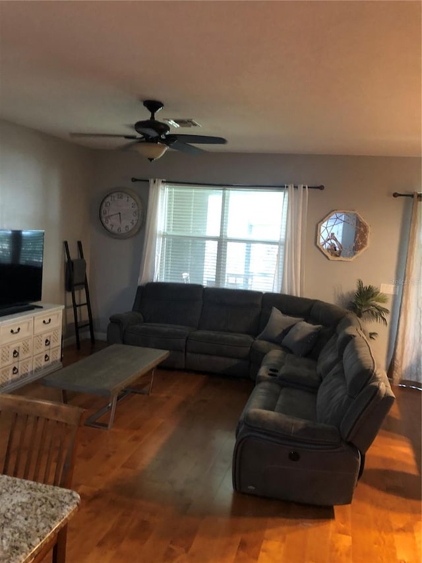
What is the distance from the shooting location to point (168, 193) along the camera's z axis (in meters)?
5.75

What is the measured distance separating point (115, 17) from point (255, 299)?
12.1ft

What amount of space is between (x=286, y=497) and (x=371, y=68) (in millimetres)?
2567

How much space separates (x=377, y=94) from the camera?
2922 mm

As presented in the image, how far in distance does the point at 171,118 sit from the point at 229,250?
6.96ft

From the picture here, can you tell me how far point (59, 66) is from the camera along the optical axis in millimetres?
2781

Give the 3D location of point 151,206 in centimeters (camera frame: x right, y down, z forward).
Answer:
(-78, -97, 567)

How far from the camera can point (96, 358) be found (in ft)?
12.6

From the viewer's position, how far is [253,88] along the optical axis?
296 centimetres

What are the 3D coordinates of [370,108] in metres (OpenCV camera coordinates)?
(1.19, -1.29, 3.24)

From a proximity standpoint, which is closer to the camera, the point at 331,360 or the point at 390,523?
the point at 390,523

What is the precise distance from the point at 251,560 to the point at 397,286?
3.82 meters

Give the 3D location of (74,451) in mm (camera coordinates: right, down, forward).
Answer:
(-501, 621, 1589)

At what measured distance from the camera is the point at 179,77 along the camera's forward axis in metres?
2.82

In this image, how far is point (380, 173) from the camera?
510 centimetres

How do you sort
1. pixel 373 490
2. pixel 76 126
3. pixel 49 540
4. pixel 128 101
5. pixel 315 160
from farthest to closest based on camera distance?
pixel 315 160
pixel 76 126
pixel 128 101
pixel 373 490
pixel 49 540

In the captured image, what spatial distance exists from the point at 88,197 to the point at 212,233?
1.82 meters

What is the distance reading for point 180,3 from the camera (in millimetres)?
1896

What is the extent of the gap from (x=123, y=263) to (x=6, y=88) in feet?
9.89

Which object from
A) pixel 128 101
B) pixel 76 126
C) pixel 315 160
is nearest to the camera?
pixel 128 101

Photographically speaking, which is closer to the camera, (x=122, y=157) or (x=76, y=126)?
(x=76, y=126)

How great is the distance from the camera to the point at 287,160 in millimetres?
5355

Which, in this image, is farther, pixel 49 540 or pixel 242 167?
pixel 242 167
